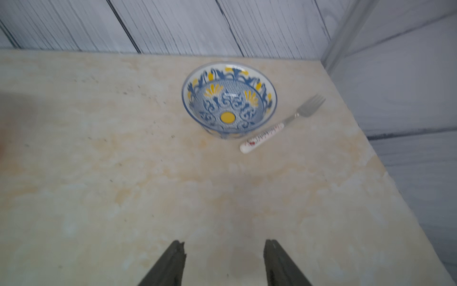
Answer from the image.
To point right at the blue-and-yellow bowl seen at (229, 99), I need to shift 0.3 cm right and 4.4 cm up.
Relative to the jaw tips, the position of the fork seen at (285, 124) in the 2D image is higher.
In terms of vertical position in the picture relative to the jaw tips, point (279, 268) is further down.
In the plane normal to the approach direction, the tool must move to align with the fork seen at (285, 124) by 8.9 cm right and 1.0 cm up.
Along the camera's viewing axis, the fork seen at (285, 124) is 24.6 cm out.
